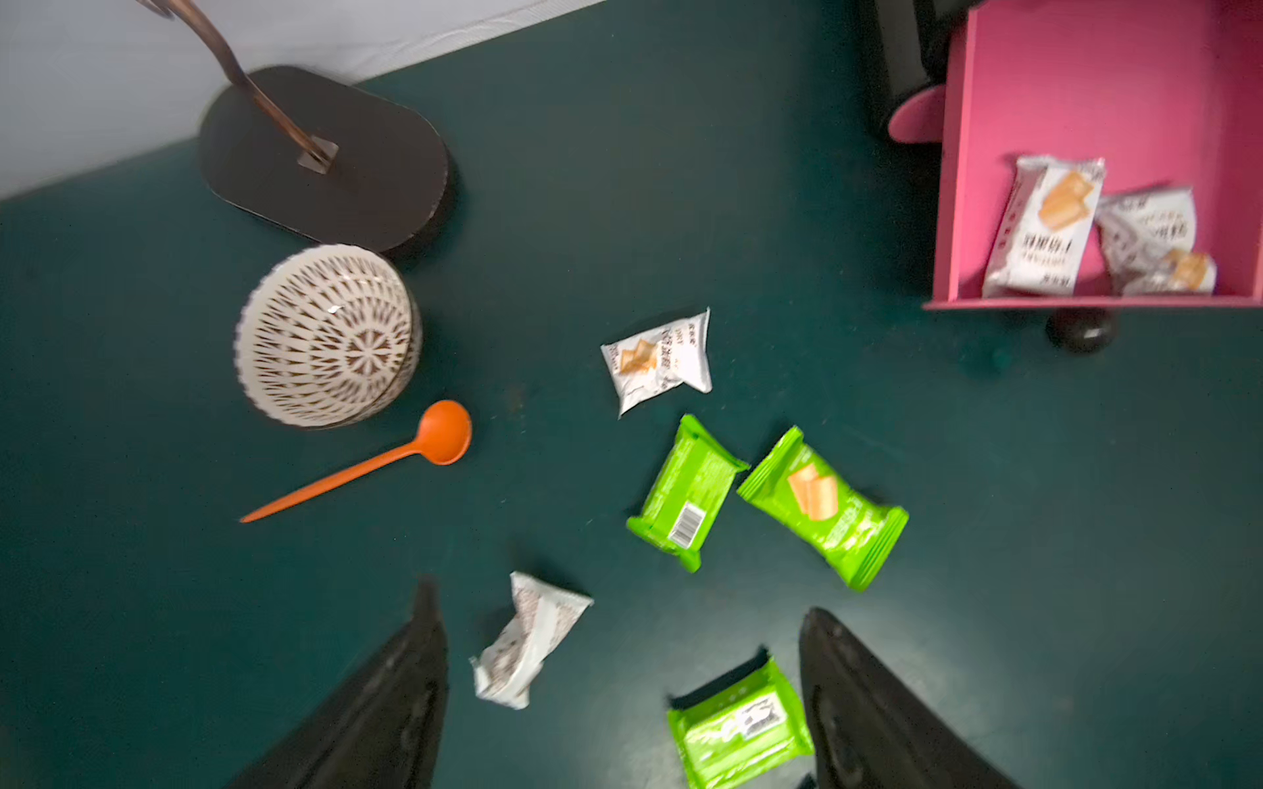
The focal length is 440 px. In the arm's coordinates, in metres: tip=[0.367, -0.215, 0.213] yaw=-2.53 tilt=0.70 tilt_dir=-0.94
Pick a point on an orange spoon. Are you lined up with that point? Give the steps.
Orange spoon: at (383, 461)
Where the gripper would land, going straight down: (632, 536)
Error right in the image ≈ -0.171 m
Error up in the image ≈ 0.047 m
Image right, in the arm's axes = (cos(yaw), sin(yaw)) = (cos(-2.53), sin(-2.53)) = (-0.819, -0.574)
Image up, in the arm's axes = (-sin(yaw), cos(yaw)) = (0.574, -0.819)
Move = error right × image right + error up × image up = -0.171 × (-0.819, -0.574) + 0.047 × (0.574, -0.819) = (0.167, 0.060) m
Target = tip + move = (0.367, -0.215) + (0.167, 0.060) = (0.534, -0.155) m
Length of the move = √(0.167² + 0.060²) = 0.177 m
Lined up (within 0.02 m)? 0.177 ≥ 0.02, so no
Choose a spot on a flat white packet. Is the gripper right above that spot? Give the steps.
Flat white packet: at (659, 359)
Where the gripper would land, going straight down: (632, 536)
Error right in the image ≈ 0.019 m
Error up in the image ≈ 0.107 m
Image right, in the arm's axes = (cos(yaw), sin(yaw)) = (cos(-2.53), sin(-2.53)) = (-0.819, -0.574)
Image up, in the arm's axes = (-sin(yaw), cos(yaw)) = (0.574, -0.819)
Move = error right × image right + error up × image up = 0.019 × (-0.819, -0.574) + 0.107 × (0.574, -0.819) = (0.046, -0.099) m
Target = tip + move = (0.367, -0.215) + (0.046, -0.099) = (0.413, -0.314) m
Length of the move = √(0.046² + (-0.099)²) = 0.109 m
Lined up (within 0.02 m)? 0.109 ≥ 0.02, so no
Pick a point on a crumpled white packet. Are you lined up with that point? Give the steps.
Crumpled white packet: at (527, 642)
Where the gripper would land, going straight down: (632, 536)
Error right in the image ≈ -0.061 m
Error up in the image ≈ -0.052 m
Image right, in the arm's axes = (cos(yaw), sin(yaw)) = (cos(-2.53), sin(-2.53)) = (-0.819, -0.574)
Image up, in the arm's axes = (-sin(yaw), cos(yaw)) = (0.574, -0.819)
Move = error right × image right + error up × image up = -0.061 × (-0.819, -0.574) + (-0.052) × (0.574, -0.819) = (0.020, 0.078) m
Target = tip + move = (0.367, -0.215) + (0.020, 0.078) = (0.387, -0.137) m
Length of the move = √(0.020² + 0.078²) = 0.081 m
Lined up (within 0.02 m)? 0.081 ≥ 0.02, so no
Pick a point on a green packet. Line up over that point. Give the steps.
Green packet: at (741, 731)
Where the gripper would land, going straight down: (632, 536)
Error right in the image ≈ 0.061 m
Error up in the image ≈ -0.099 m
Image right, in the arm's axes = (cos(yaw), sin(yaw)) = (cos(-2.53), sin(-2.53)) = (-0.819, -0.574)
Image up, in the arm's axes = (-sin(yaw), cos(yaw)) = (0.574, -0.819)
Move = error right × image right + error up × image up = 0.061 × (-0.819, -0.574) + (-0.099) × (0.574, -0.819) = (-0.107, 0.046) m
Target = tip + move = (0.367, -0.215) + (-0.107, 0.046) = (0.260, -0.169) m
Length of the move = √((-0.107)² + 0.046²) = 0.116 m
Lined up already (within 0.02 m)? 0.116 ≥ 0.02, so no
